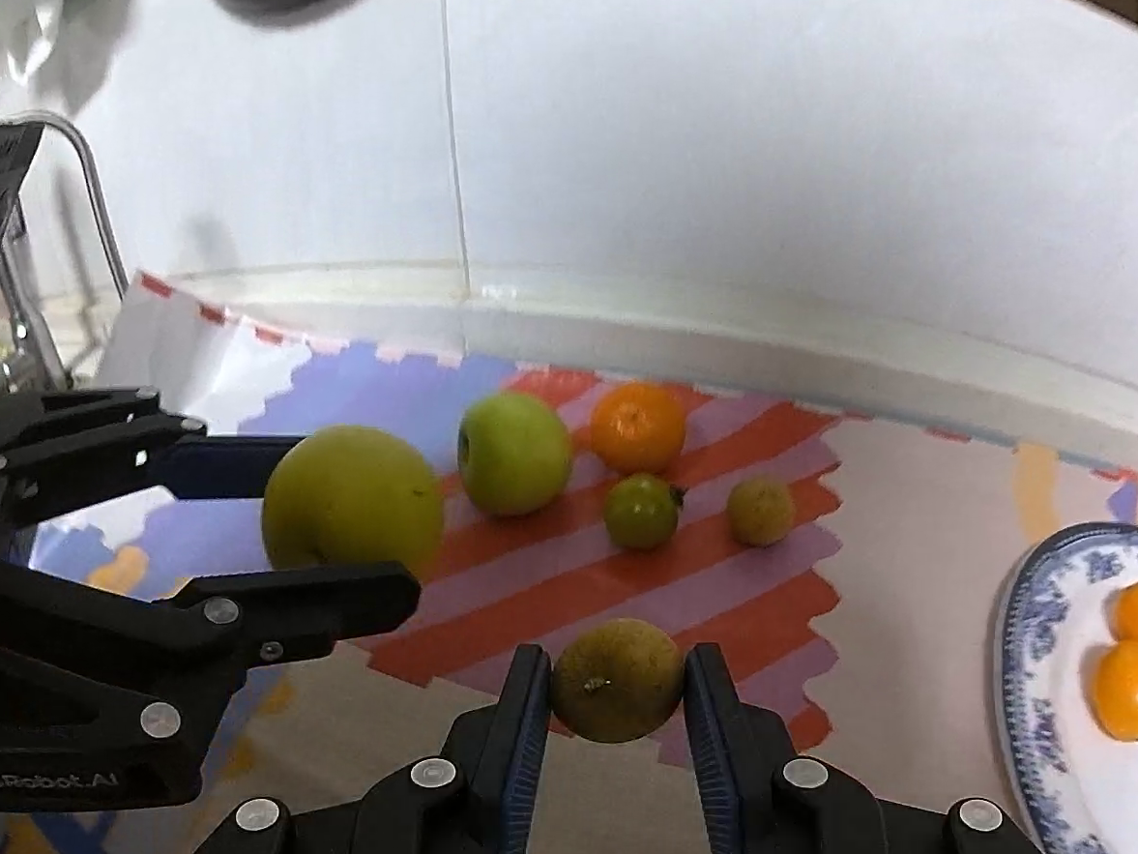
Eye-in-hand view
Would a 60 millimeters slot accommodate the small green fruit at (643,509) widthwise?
Yep
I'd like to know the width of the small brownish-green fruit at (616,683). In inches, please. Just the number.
1.0
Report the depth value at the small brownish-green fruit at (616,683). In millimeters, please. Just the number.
102
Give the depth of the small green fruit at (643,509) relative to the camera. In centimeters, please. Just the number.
22.0
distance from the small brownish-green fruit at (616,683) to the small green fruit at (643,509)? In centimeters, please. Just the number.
12.2
